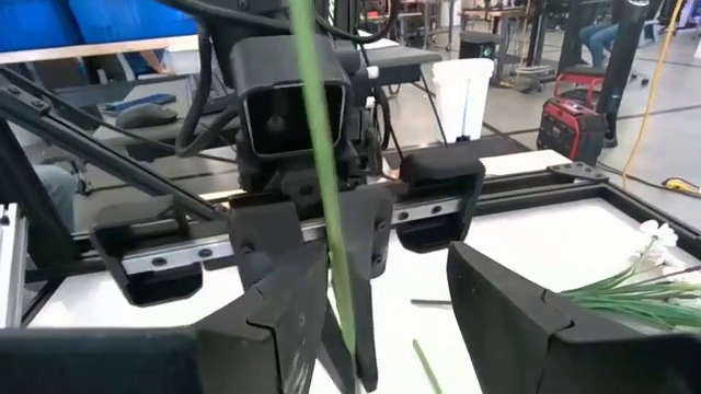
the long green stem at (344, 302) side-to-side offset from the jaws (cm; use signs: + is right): -1.5
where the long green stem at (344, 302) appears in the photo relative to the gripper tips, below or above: below
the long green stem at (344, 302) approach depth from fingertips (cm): 1.9
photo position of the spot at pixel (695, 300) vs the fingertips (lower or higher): lower
